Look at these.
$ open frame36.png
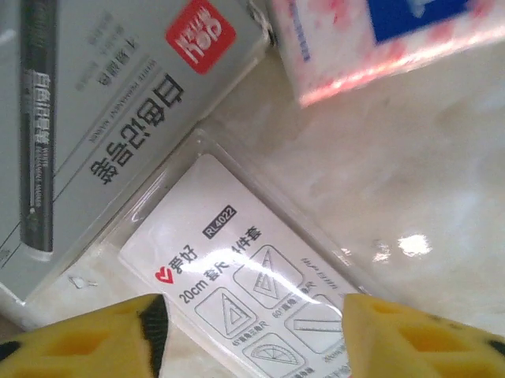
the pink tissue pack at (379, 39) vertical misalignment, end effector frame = up by 7.3 centimeters
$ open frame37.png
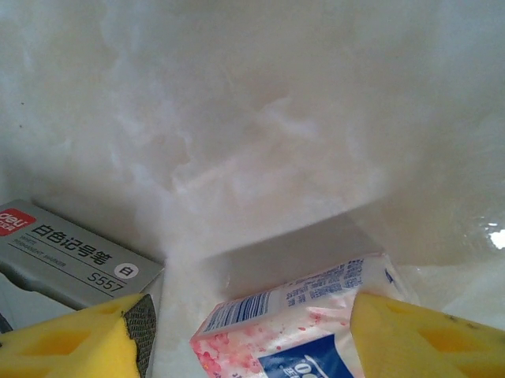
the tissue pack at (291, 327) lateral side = right
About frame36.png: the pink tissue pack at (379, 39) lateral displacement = right by 3.6 centimeters
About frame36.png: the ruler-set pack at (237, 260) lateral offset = left by 0.8 centimeters
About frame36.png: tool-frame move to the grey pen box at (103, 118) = left by 4.9 centimeters, up by 5.0 centimeters and forward by 3.2 centimeters
